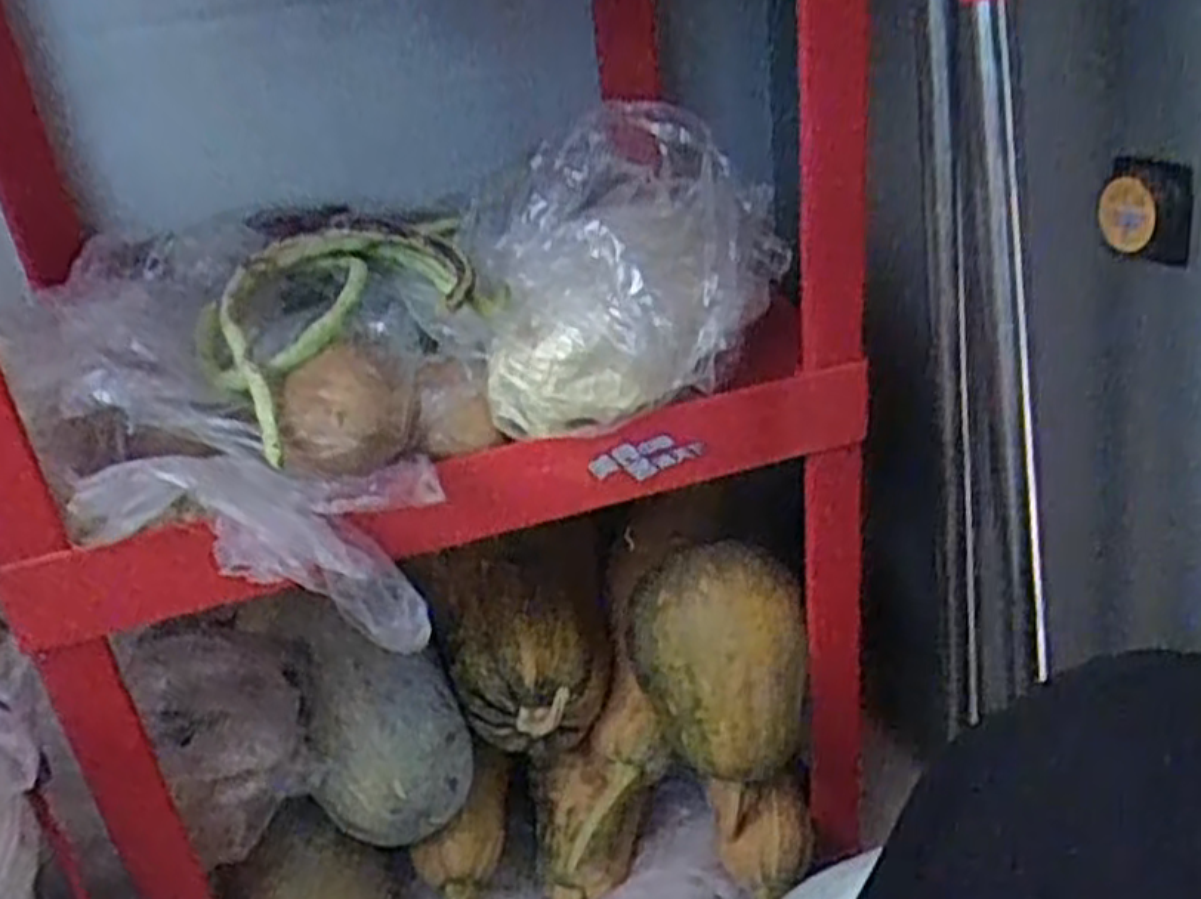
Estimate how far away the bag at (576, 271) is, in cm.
64.4
